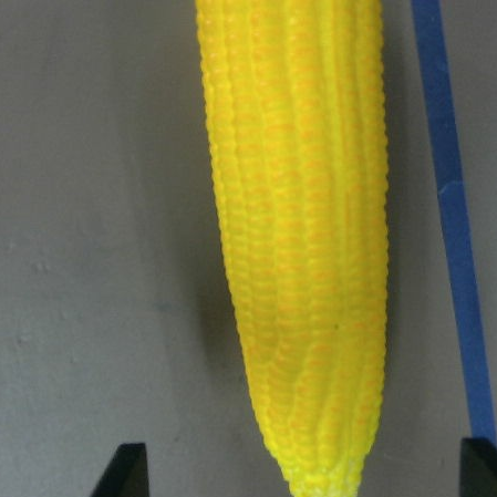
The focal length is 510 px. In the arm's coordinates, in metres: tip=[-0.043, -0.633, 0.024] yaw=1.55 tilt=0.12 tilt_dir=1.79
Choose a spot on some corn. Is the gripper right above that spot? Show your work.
Corn: at (293, 66)
Going straight down, the gripper lands at: (300, 452)
Offset right in the image: about -0.004 m
Offset up in the image: about 0.110 m
Image right, in the arm's axes = (cos(yaw), sin(yaw)) = (cos(1.55), sin(1.55)) = (0.021, 1.000)
Image up, in the arm's axes = (-sin(yaw), cos(yaw)) = (-1.000, 0.021)
Move = offset right * image right + offset up * image up = -0.004 * (0.021, 1.000) + 0.110 * (-1.000, 0.021) = (-0.110, -0.002) m
Goal = tip + move = (-0.043, -0.633) + (-0.110, -0.002) = (-0.153, -0.635) m
Length of the move = sqrt((-0.110)^2 + (-0.002)^2) = 0.110 m
Lined up (within 0.02 m)? 0.110 >= 0.02, so no
